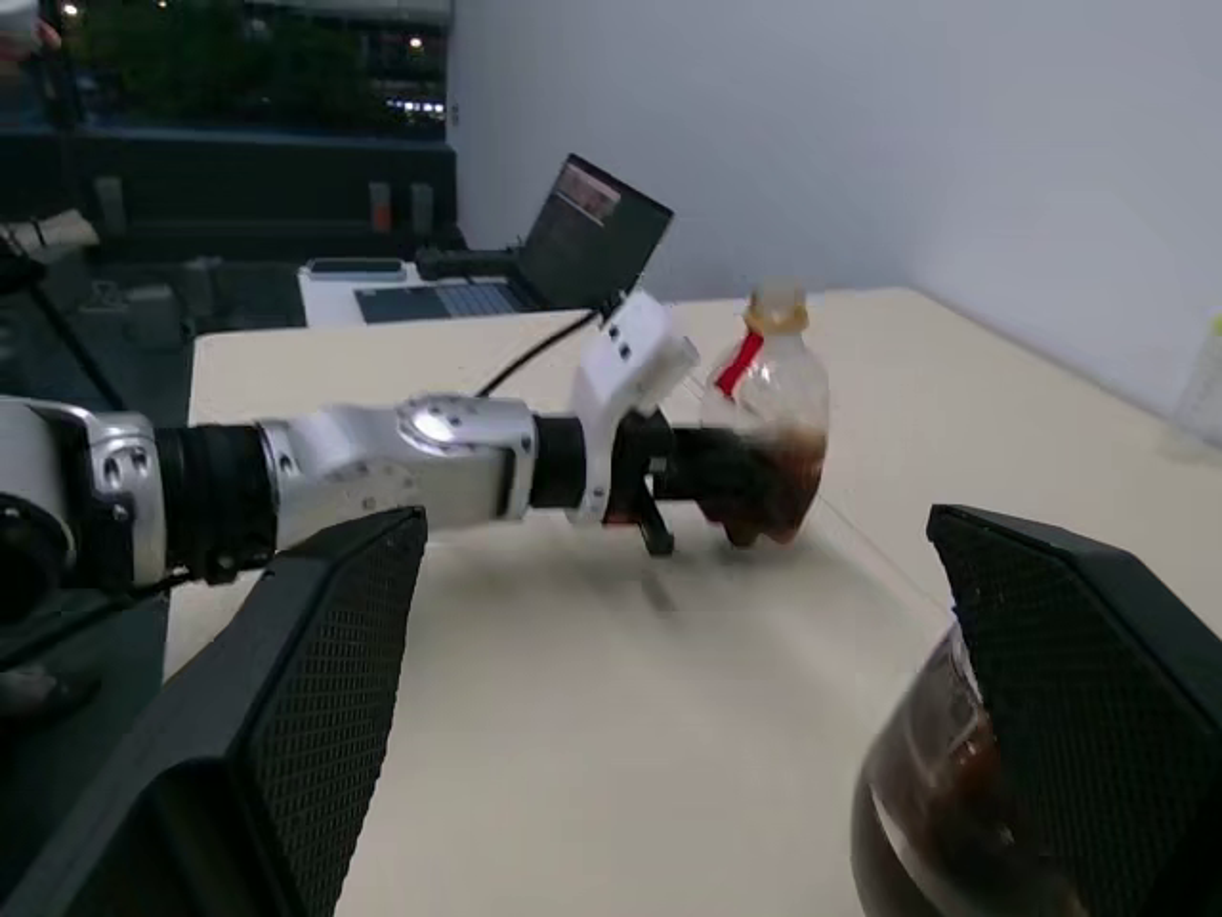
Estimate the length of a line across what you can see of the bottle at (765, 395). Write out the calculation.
Real size ≈ 14.0 cm
Edge pixels: (765, 287), (765, 533)
Apparent size = 533 − 287 = 246 px
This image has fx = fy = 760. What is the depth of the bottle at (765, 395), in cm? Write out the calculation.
Depth = focal length × real size / apparent size = 760 × 14.0 / 246 = 43.3 cm
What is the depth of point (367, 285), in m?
1.031
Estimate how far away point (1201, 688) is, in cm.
6.1
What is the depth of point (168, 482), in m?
0.290
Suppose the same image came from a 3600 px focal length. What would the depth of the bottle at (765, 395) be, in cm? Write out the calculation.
Depth = focal length × real size / apparent size = 3600 × 14.0 / 246 = 204.9 cm
